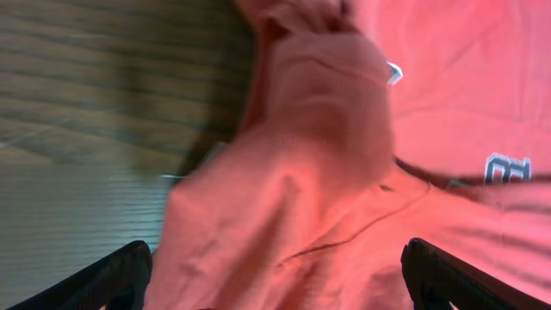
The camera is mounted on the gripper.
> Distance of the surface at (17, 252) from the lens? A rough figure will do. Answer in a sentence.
Relative to the camera, the surface at (17, 252) sits at a depth of 15 centimetres.
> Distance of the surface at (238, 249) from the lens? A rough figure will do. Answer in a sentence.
Relative to the camera, the surface at (238, 249) sits at a depth of 17 centimetres.
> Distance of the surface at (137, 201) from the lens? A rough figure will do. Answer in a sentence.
Relative to the camera, the surface at (137, 201) sits at a depth of 16 centimetres.
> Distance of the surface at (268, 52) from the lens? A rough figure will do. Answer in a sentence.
Relative to the camera, the surface at (268, 52) sits at a depth of 17 centimetres.
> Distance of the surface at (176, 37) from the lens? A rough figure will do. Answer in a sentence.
Relative to the camera, the surface at (176, 37) sits at a depth of 16 centimetres.
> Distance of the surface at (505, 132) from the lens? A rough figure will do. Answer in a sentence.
Relative to the camera, the surface at (505, 132) sits at a depth of 24 centimetres.
